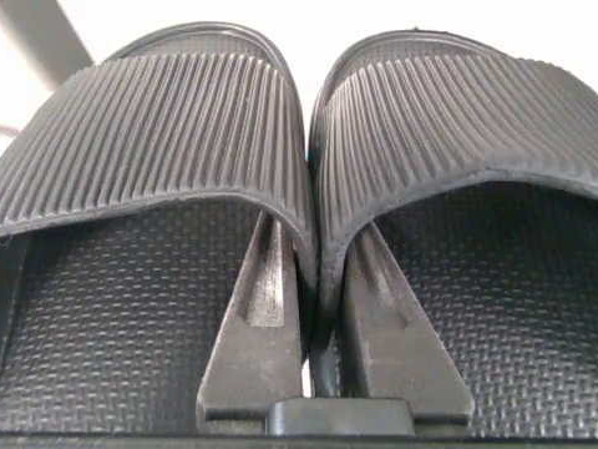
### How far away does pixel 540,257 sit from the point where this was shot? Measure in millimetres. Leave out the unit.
120

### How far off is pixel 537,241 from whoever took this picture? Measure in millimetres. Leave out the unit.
120

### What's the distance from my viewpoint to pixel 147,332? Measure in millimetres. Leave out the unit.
108

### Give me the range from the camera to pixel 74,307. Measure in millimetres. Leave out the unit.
113

